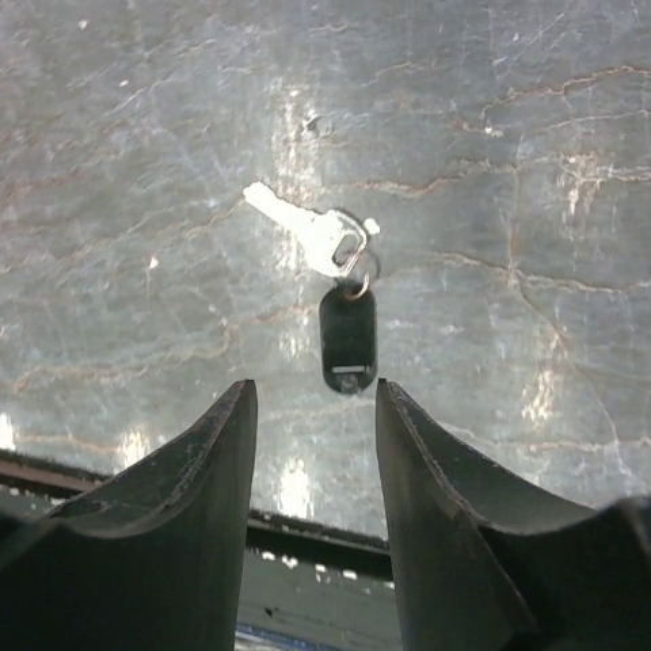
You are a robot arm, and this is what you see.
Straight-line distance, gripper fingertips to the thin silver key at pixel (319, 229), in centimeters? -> 9.9 centimeters
